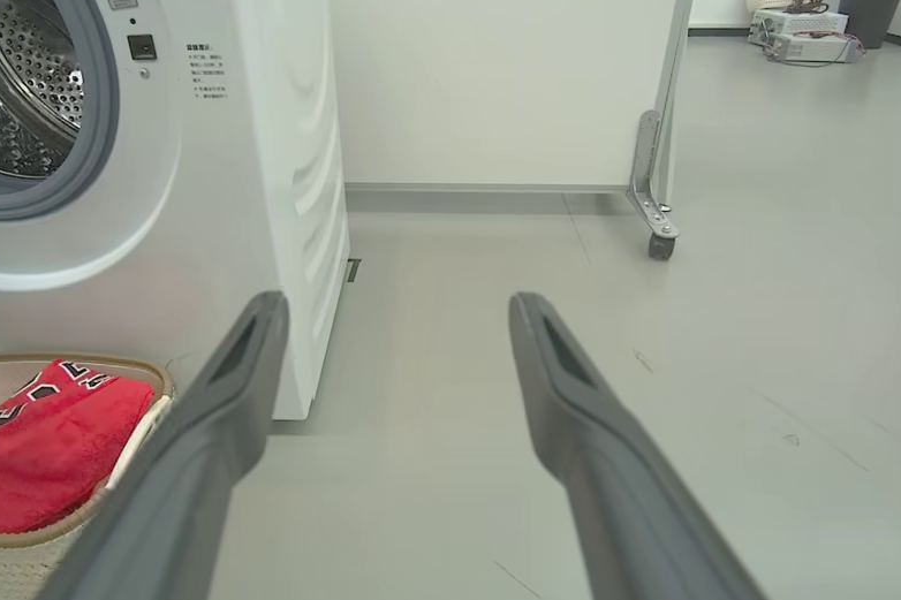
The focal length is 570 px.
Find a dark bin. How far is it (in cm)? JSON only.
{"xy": [872, 10], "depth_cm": 242.9}
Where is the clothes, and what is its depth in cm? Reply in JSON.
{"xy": [31, 455], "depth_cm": 50.3}
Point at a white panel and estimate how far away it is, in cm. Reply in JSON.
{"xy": [502, 16], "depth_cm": 98.6}
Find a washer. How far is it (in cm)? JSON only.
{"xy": [263, 73], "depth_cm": 50.2}
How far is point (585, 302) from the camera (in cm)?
86.7
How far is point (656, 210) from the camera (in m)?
1.019
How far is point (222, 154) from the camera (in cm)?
51.5
